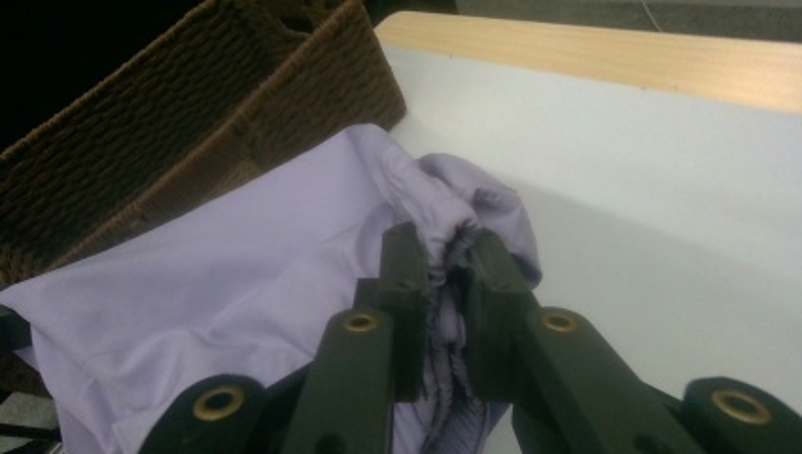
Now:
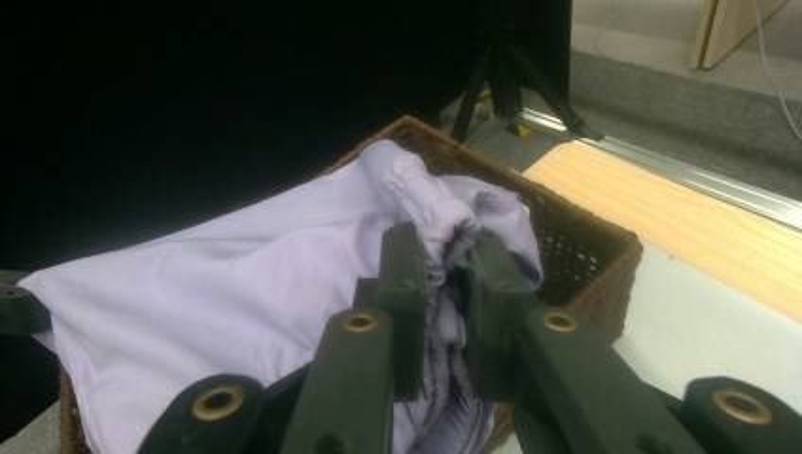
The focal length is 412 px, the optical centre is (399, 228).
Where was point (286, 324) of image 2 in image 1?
moved
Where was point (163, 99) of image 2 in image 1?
[52, 66]
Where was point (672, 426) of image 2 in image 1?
on the gripper
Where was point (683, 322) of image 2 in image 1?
[452, 92]
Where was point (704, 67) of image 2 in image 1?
out of view
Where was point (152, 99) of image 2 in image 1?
[39, 66]
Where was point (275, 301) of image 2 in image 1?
moved
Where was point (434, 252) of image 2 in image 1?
moved
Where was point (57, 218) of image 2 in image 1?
out of view
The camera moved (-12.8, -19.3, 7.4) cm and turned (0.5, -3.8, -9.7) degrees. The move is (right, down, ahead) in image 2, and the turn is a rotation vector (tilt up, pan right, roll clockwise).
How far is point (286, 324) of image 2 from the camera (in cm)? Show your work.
Same point in image 1: it moved, so can't triangulate
Estimated depth ≈ 13.5 cm
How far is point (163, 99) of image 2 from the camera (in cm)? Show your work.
Same point in image 1: (52, 66)
Lens distortion: small
Corrected for the turn = (52, 66) rotated by (-0.5, 3.8, 9.7) degrees = (127, 27)
Parallax in y = 27 − 99 = -72 px
Pixels from centre = 27 − 228 = -201 px
Depth = (focal length × move down − pixels from centre × move ahead) / parallax = (412 × (-19.3) − (-201) × 7.4) / (-72) = (-7951.6 − (-1487.4)) / (-72) = -6464.2 / (-72) = 89.8 cm
